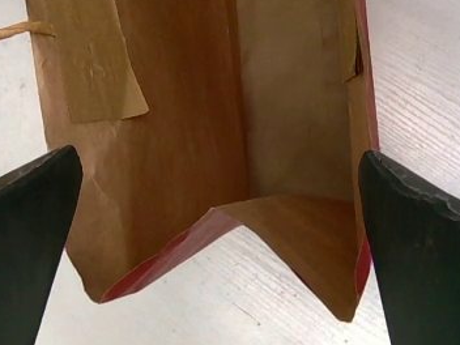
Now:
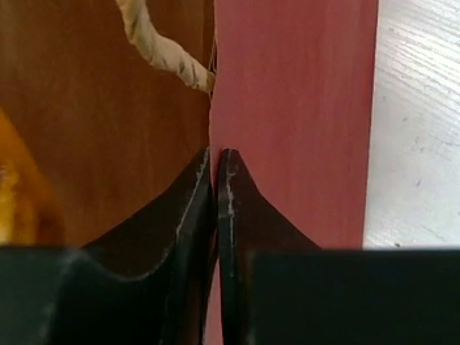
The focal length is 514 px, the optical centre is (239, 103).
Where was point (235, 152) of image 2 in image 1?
moved
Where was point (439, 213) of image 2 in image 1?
hidden
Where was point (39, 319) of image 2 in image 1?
on the gripper
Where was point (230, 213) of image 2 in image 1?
on the gripper
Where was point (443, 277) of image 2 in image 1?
on the gripper
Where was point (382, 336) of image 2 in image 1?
on the gripper
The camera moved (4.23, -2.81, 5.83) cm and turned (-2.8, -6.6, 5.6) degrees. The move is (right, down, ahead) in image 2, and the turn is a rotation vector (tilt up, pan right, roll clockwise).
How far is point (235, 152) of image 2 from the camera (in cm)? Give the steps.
Same point in image 1: it moved, so can't triangulate
Depth ≈ 13.9 cm
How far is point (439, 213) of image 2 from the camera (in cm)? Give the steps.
Same point in image 1: hidden, so can't triangulate
Depth ≈ 34.4 cm
